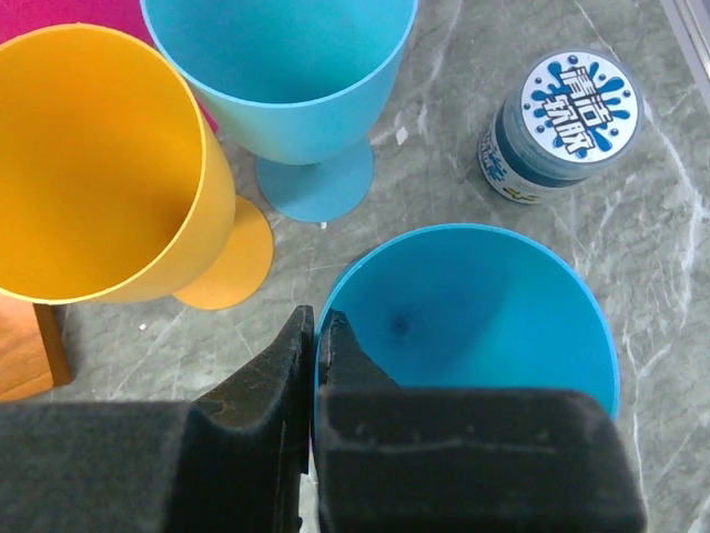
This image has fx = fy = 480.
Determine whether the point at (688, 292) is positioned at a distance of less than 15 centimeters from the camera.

No

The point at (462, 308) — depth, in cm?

17.8 centimeters

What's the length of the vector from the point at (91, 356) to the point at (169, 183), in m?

0.133 meters

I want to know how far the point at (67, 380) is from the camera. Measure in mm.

278 millimeters

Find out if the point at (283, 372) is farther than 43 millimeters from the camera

Yes

